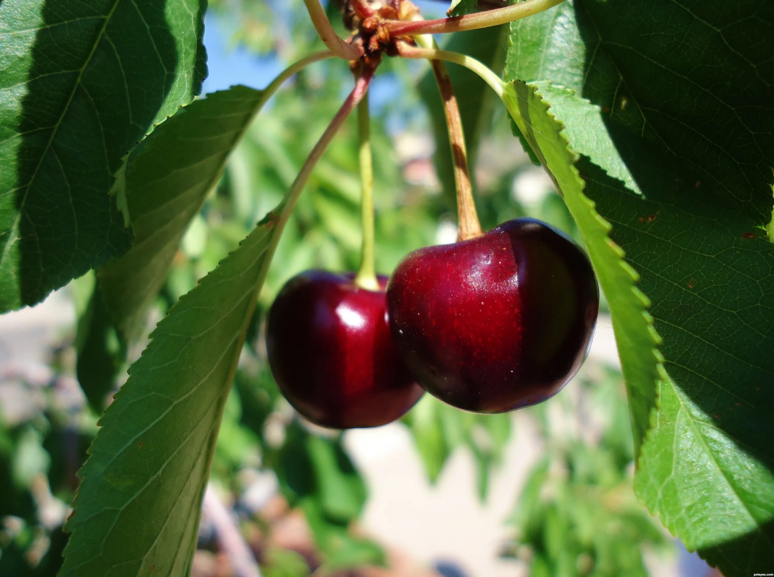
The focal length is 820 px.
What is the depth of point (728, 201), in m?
0.100
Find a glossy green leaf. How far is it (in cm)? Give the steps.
Position in the image: (171, 195)
Endpoints: (111, 318), (236, 86)
Size in the image = √((236 − 111)² + (318 − 86)²) = 264 px
Physical size ≈ 3.9 cm
Distance = focal length × physical size ÷ size in the image = 820 × 3.9 ÷ 264 = 12.1 cm
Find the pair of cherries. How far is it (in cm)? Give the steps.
Position in the image: (436, 330)
Endpoints: (272, 367), (597, 295)
Size in the image = √((597 − 272)² + (367 − 295)²) = 333 px
Physical size ≈ 4.1 cm
Distance = focal length × physical size ÷ size in the image = 820 × 4.1 ÷ 333 = 10.1 cm
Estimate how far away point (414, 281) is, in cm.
10.3
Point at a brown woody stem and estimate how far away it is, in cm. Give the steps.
Position in the image: (457, 151)
Endpoints: (429, 36), (474, 238)
Size in the image = √((474 − 429)² + (238 − 36)²) = 207 px
Physical size ≈ 2.8 cm
Distance = focal length × physical size ÷ size in the image = 820 × 2.8 ÷ 207 = 11.1 cm
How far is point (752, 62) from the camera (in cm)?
9.6
